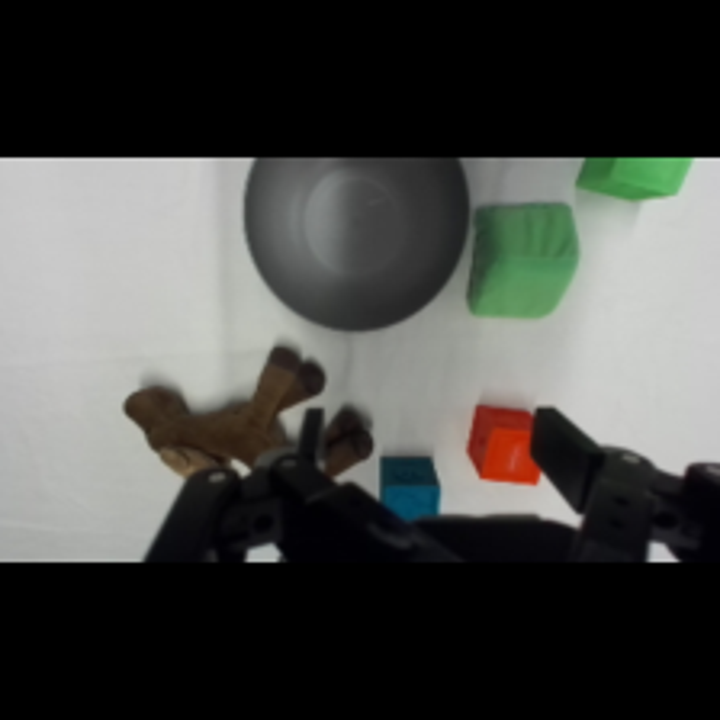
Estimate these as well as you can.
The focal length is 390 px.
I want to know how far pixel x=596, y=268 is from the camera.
Approximately 36.8 centimetres.
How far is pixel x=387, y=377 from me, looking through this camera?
Approximately 40.1 centimetres.
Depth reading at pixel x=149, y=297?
Approximately 38.1 centimetres.
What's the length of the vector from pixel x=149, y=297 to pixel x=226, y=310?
Approximately 7.6 centimetres.
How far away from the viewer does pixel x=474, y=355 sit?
Approximately 39.3 centimetres.
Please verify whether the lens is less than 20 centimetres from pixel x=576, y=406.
No.
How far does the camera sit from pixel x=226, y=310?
Approximately 38.3 centimetres.
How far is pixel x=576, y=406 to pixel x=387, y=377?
Approximately 20.2 centimetres.
